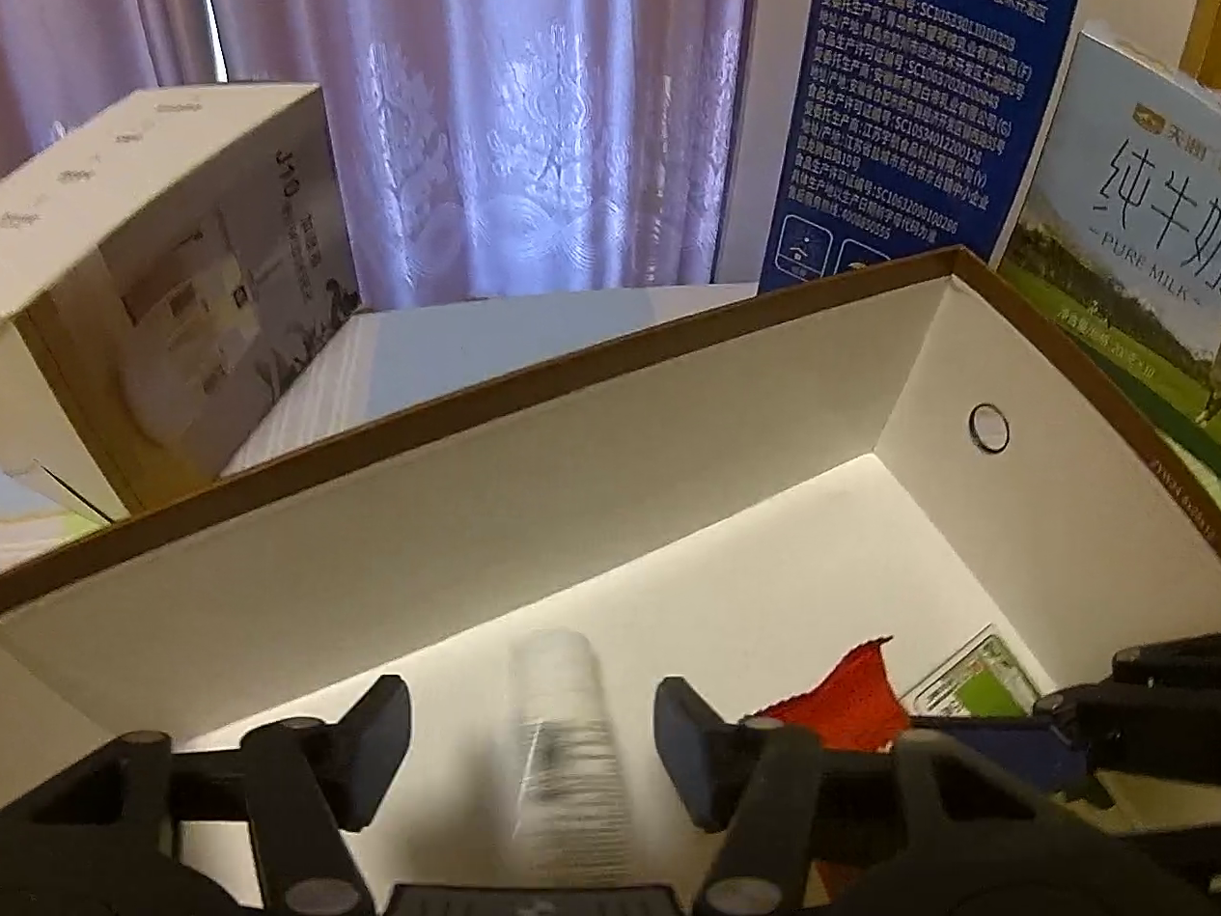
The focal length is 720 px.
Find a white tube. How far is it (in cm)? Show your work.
Position in the image: (562, 755)
Edges: (513, 757), (618, 756)
Apparent span = √((618 - 513)² + (757 - 756)²) = 105 px
Real span ≈ 3.5 cm
Depth = focal length · real span / apparent span = 720 · 3.5 / 105 = 24.0 cm
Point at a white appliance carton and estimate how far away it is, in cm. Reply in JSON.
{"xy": [149, 290], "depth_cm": 22.8}
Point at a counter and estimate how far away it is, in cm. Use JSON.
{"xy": [514, 329], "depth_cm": 35.9}
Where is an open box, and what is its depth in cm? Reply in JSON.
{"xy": [457, 522], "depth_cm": 20.4}
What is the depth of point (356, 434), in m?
0.164
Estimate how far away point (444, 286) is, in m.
1.331
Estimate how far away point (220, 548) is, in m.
0.167
